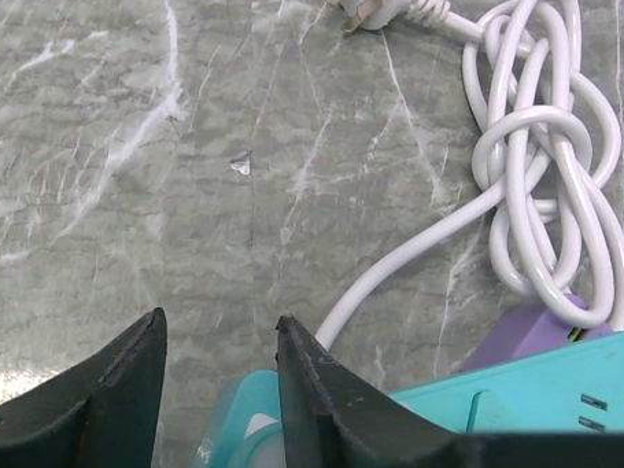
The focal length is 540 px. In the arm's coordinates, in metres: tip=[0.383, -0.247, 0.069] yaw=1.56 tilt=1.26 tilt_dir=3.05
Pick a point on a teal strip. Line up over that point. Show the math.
Teal strip: pixel (519, 404)
Where the gripper would land: (190, 362)
Error right in the image ≈ 0.081 m
Error up in the image ≈ -0.019 m
Image right, in the arm's axes = (cos(yaw), sin(yaw)) = (cos(1.56), sin(1.56)) = (0.011, 1.000)
Image up, in the arm's axes = (-sin(yaw), cos(yaw)) = (-1.000, 0.011)
Move = error right × image right + error up × image up = 0.081 × (0.011, 1.000) + (-0.019) × (-1.000, 0.011) = (0.020, 0.081) m
Goal = tip + move = (0.383, -0.247) + (0.020, 0.081) = (0.403, -0.166) m
Distance to move = √(0.020² + 0.081²) = 0.083 m
Already lined up (within 0.02 m)? 0.083 ≥ 0.02, so no
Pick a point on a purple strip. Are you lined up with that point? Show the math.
Purple strip: pixel (534, 334)
Where the gripper would land: (190, 362)
Error right in the image ≈ 0.125 m
Error up in the image ≈ 0.012 m
Image right, in the arm's axes = (cos(yaw), sin(yaw)) = (cos(1.56), sin(1.56)) = (0.011, 1.000)
Image up, in the arm's axes = (-sin(yaw), cos(yaw)) = (-1.000, 0.011)
Move = error right × image right + error up × image up = 0.125 × (0.011, 1.000) + 0.012 × (-1.000, 0.011) = (-0.011, 0.125) m
Goal = tip + move = (0.383, -0.247) + (-0.011, 0.125) = (0.372, -0.122) m
Distance to move = √((-0.011)² + 0.125²) = 0.125 m
Lined up (within 0.02 m)? 0.125 ≥ 0.02, so no
